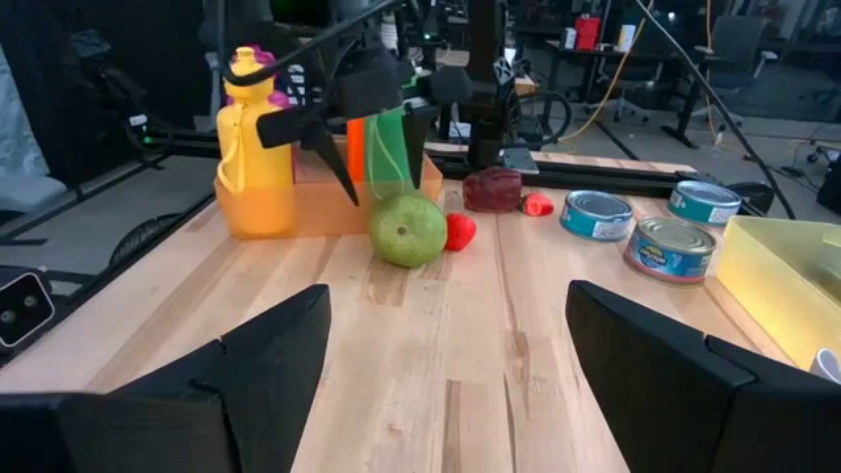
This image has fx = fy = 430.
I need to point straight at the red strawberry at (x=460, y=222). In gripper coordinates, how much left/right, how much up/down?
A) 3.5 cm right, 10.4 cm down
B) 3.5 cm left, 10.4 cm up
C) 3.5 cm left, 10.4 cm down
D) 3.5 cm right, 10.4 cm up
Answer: A)
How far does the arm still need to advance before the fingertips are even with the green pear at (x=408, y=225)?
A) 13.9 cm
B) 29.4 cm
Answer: B)
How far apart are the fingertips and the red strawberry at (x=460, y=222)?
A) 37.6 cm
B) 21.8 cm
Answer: A)
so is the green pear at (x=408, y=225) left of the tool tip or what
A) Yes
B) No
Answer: A)
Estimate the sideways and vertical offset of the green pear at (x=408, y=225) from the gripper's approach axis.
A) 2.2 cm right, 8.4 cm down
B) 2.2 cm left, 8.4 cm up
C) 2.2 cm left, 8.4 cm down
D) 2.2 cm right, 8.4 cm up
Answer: C)
